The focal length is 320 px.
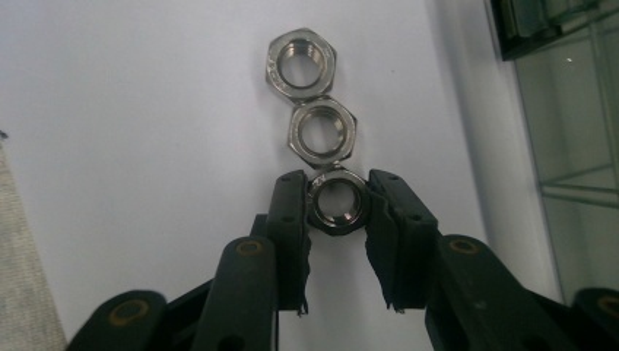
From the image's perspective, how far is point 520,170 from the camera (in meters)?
0.11

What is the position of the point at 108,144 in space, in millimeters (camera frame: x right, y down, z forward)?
(-68, -11, 107)

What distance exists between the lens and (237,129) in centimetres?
10.8

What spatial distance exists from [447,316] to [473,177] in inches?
2.64

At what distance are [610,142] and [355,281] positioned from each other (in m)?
0.08

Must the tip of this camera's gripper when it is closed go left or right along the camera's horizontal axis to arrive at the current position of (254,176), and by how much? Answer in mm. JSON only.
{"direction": "left", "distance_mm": 28}

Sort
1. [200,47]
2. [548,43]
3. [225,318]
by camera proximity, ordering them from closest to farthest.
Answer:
[225,318] → [548,43] → [200,47]

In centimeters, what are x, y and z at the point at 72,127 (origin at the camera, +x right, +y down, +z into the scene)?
(-8.0, -1.6, 10.6)

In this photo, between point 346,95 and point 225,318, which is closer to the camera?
point 225,318

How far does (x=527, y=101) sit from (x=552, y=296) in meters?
0.07

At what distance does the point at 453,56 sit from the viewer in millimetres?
110

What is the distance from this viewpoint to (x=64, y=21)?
0.340ft

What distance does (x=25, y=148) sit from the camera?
0.11m

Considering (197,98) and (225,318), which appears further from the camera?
(197,98)

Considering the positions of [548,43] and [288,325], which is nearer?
[548,43]

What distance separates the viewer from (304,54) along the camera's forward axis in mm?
105

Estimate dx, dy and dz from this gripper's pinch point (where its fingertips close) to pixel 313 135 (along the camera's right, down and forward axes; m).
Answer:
(-0.007, -0.020, -0.003)

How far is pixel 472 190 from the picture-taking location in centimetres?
11.4

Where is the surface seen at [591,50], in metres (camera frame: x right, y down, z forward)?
(0.071, -0.031, 0.079)

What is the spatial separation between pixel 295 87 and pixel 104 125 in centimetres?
6.6

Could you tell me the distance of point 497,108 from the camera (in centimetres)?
11.2

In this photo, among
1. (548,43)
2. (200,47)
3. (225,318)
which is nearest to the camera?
(225,318)

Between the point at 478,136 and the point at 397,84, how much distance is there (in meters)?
0.04

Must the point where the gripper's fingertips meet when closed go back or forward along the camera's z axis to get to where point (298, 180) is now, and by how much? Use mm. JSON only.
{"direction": "back", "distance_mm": 25}

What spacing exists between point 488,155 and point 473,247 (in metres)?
0.06

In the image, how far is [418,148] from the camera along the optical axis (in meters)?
0.11

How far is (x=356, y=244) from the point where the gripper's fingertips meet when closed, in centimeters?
2.0
